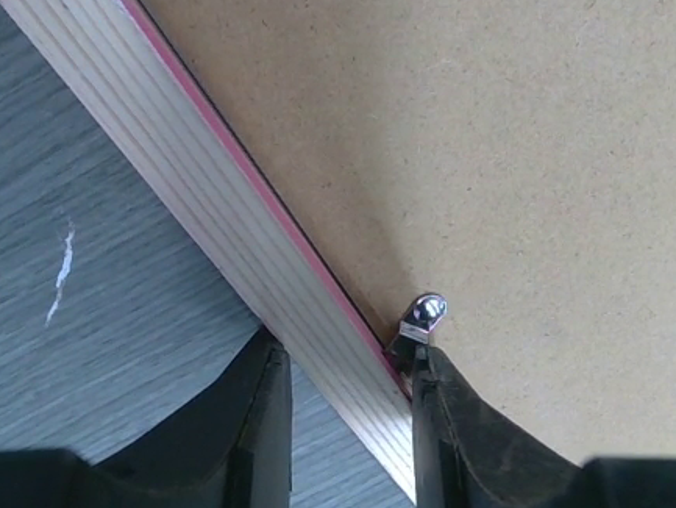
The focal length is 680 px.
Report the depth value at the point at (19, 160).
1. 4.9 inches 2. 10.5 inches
1. 4.9 inches
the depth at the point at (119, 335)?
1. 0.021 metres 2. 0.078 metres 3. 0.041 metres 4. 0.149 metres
4. 0.149 metres
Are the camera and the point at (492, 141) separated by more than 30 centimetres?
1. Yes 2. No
2. No
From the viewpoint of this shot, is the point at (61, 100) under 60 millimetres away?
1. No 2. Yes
1. No
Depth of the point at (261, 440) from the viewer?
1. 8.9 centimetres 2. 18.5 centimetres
1. 8.9 centimetres
